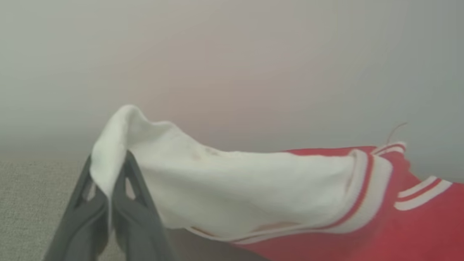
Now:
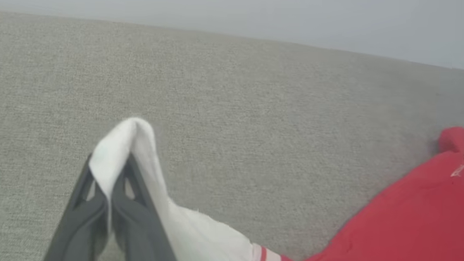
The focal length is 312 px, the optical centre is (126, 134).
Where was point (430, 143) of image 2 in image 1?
out of view
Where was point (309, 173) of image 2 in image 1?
out of view
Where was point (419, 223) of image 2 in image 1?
out of view
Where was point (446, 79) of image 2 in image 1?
out of view
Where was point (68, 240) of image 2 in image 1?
on the gripper
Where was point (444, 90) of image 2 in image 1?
out of view
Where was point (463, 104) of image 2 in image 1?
out of view
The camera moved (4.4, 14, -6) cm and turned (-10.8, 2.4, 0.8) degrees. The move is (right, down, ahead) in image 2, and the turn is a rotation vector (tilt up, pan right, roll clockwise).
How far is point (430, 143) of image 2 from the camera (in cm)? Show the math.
Match in image 1: out of view, so can't triangulate
Depth ~ 29.0 cm
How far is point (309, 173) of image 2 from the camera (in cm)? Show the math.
Match in image 1: out of view, so can't triangulate
Depth ~ 24.4 cm
